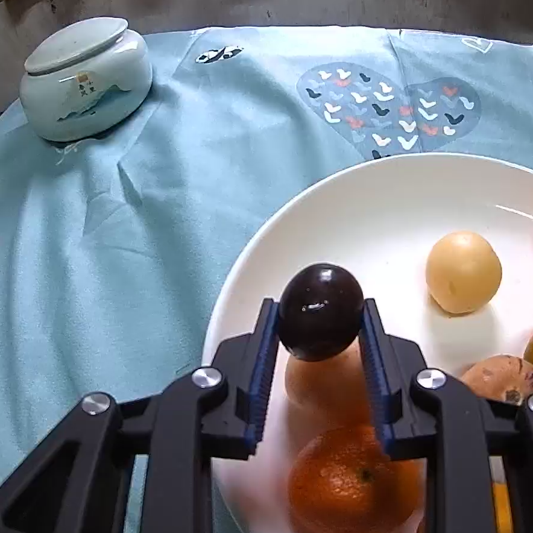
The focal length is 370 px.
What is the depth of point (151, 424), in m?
0.067
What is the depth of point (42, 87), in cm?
23.8
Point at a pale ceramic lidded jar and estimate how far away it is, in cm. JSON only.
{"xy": [85, 88], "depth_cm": 24.8}
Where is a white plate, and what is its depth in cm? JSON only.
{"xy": [377, 192], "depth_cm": 20.8}
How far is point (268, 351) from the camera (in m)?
0.093
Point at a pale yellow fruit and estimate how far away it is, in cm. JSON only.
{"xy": [463, 272], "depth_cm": 15.8}
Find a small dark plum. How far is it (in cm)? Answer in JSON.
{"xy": [320, 321], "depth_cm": 10.2}
